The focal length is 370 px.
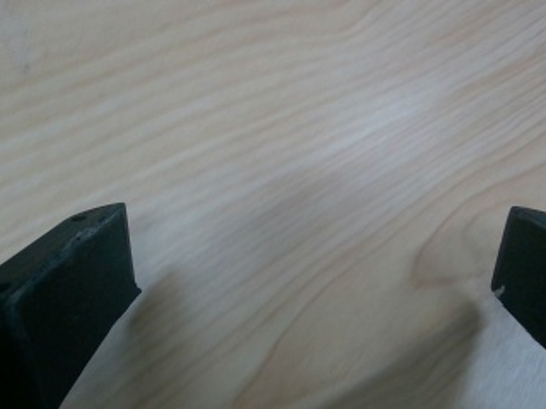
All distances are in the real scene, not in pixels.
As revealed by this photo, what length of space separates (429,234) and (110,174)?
10.0cm

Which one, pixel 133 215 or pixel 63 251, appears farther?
pixel 133 215

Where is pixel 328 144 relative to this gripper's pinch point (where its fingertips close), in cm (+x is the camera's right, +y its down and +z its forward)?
(0.7, -2.8, 1.0)

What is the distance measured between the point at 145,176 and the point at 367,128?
0.247 ft

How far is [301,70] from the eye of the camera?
0.455ft

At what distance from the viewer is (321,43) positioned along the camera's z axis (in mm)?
145

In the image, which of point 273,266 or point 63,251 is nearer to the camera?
point 63,251

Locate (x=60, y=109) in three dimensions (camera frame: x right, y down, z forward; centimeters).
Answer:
(-7.5, -3.3, 13.1)

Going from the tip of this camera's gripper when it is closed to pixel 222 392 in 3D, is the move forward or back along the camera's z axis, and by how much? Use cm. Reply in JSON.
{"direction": "back", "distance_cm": 2.3}

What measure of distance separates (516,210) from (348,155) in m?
0.053

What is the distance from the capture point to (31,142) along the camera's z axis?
0.408 ft

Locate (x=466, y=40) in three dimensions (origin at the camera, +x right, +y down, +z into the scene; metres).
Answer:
(0.078, -0.066, 0.147)

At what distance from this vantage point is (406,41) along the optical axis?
146mm

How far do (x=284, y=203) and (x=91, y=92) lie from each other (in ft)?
0.271

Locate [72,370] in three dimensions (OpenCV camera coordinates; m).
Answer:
(-0.036, 0.030, 0.067)

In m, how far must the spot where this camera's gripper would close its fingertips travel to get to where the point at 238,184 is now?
0.026

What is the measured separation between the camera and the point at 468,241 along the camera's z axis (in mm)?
108

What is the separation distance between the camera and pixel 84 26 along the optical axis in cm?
15.1

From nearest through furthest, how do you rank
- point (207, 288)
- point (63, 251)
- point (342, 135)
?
point (63, 251), point (207, 288), point (342, 135)

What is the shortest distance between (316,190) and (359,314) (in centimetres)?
3.9

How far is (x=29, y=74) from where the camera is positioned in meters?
0.139

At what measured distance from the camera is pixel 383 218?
111 millimetres

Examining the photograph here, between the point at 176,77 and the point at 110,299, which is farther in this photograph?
the point at 176,77

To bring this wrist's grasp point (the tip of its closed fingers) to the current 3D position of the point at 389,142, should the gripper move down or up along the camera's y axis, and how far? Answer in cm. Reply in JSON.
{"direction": "up", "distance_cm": 2.8}

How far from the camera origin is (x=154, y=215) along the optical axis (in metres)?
0.112

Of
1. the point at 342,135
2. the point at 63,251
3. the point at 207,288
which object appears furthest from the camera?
the point at 342,135

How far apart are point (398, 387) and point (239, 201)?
0.066 metres
